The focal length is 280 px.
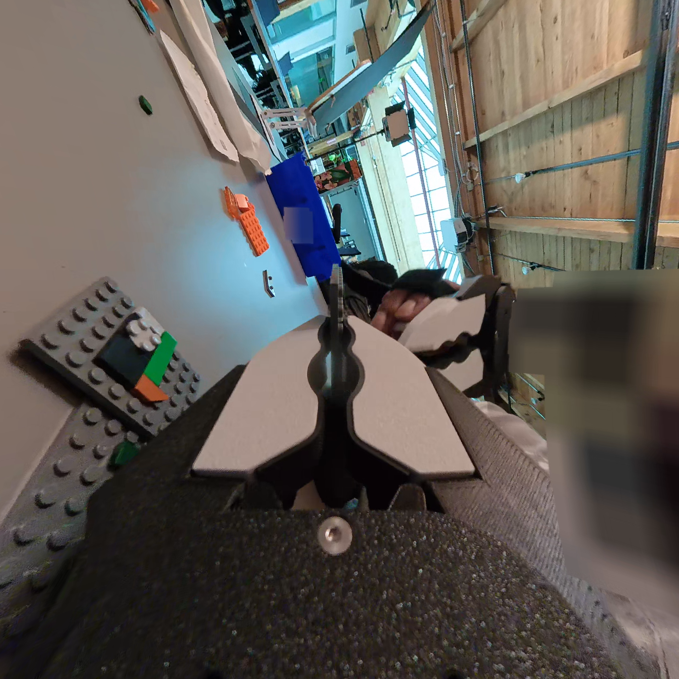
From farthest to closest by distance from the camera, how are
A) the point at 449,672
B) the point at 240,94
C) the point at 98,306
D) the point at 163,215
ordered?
1. the point at 240,94
2. the point at 163,215
3. the point at 98,306
4. the point at 449,672

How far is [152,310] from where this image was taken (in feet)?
0.464

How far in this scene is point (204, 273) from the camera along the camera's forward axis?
20.5cm

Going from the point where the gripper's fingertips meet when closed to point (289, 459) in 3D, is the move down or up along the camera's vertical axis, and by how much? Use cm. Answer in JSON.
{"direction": "down", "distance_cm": 3.7}

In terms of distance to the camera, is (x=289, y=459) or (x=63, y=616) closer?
(x=63, y=616)

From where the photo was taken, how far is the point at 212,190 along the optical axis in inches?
10.76

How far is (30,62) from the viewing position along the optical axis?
0.392 ft

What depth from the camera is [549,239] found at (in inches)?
147.72

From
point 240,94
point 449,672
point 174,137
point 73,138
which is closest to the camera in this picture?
point 449,672

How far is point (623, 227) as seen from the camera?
258.6 centimetres

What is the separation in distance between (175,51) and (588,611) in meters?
0.446

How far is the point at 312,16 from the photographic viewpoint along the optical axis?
14.880ft

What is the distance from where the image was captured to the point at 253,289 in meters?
0.295

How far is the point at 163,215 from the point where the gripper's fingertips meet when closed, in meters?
0.133

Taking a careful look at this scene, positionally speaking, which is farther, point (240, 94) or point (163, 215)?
point (240, 94)

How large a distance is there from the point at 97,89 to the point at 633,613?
19.09 inches

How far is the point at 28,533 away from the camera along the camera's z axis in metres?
0.070

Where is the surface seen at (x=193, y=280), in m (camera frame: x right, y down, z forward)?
(-0.096, -0.039, 0.187)

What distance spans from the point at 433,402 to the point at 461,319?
120 millimetres

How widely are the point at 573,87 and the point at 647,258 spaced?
1632 mm

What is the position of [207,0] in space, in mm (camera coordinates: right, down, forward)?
(-1125, -2883, 2420)

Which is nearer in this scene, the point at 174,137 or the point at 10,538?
the point at 10,538

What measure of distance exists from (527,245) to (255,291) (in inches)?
195.67

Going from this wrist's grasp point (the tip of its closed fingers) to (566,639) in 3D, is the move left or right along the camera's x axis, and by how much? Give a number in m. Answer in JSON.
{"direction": "right", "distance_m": 0.032}

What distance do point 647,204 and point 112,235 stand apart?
322.9cm

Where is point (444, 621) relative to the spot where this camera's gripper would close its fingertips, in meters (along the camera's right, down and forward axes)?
(0.016, 0.049, -0.103)

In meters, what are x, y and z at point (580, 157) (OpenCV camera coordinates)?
(2.495, -1.884, 2.945)
